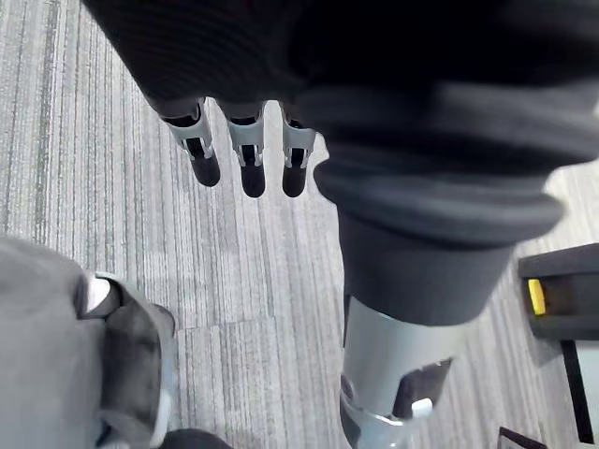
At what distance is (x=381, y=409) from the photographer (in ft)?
0.279

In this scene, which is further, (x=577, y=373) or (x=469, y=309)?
(x=577, y=373)

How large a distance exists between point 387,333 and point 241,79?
7.1cm

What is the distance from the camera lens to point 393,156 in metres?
0.058

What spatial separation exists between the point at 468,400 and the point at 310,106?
32.66 inches

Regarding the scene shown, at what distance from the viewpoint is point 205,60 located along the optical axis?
62mm

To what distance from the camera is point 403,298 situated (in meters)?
0.068

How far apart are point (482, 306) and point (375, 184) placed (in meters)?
0.044

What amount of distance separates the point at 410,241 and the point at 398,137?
0.022 metres

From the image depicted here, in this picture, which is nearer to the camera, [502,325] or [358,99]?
[358,99]

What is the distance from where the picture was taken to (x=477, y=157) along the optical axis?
5.2 centimetres

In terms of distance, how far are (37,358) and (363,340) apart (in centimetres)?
14.2

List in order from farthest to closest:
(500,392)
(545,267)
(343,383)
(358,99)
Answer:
(545,267), (500,392), (343,383), (358,99)

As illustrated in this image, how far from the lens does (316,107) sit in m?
0.061

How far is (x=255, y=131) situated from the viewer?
0.141 meters

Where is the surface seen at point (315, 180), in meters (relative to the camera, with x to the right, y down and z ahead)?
(0.002, -0.014, 0.076)

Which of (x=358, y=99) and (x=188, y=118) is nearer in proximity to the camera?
(x=358, y=99)

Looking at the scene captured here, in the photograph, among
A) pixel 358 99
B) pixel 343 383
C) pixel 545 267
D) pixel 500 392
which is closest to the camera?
pixel 358 99

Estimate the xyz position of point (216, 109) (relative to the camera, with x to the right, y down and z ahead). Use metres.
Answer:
(-0.156, -0.208, 0.486)

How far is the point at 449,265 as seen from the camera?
0.207 ft

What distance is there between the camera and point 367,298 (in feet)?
0.240

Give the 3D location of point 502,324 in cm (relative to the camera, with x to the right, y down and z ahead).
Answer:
(54.5, 26.0, 80.1)

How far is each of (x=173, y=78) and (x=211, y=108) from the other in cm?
46.6
